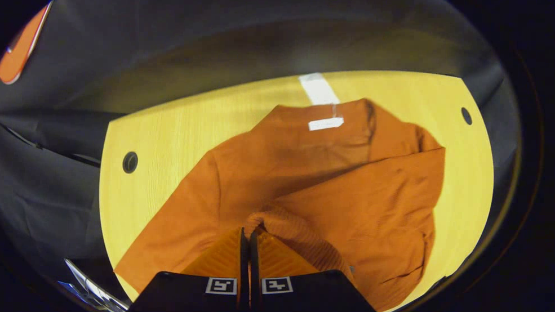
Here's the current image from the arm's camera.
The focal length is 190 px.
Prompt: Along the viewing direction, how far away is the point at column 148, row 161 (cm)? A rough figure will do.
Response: 31 cm

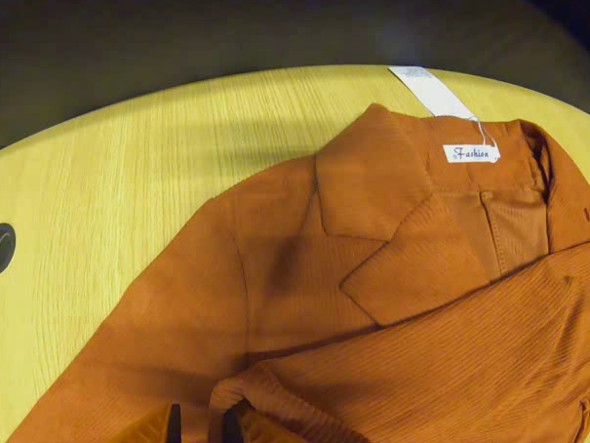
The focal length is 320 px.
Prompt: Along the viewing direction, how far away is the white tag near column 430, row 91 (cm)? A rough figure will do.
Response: 26 cm

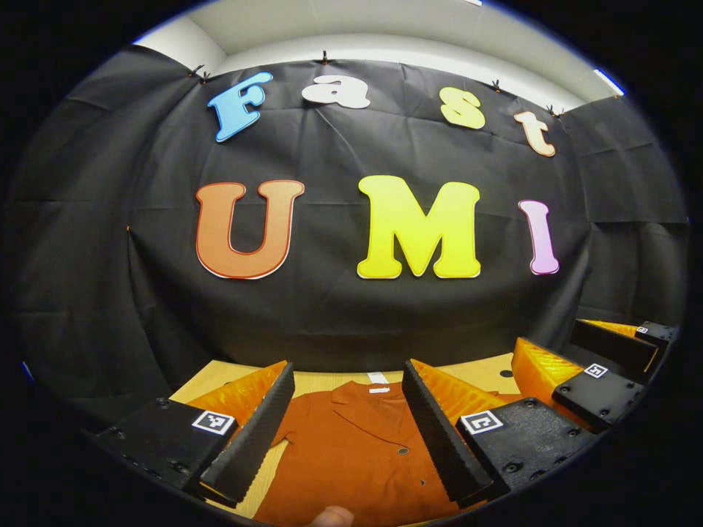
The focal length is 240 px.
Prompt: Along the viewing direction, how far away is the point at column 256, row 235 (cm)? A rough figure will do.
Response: 58 cm

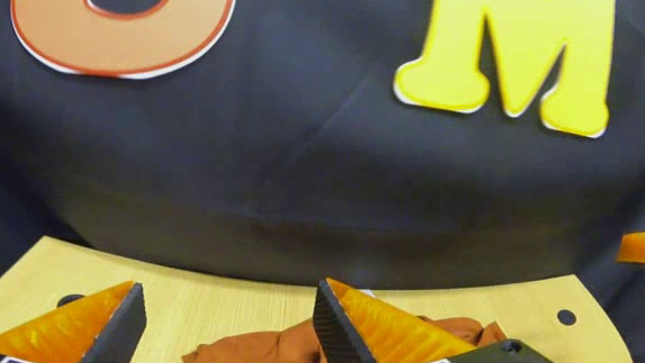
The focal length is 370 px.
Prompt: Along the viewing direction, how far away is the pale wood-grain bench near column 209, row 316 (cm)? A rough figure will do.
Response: 42 cm

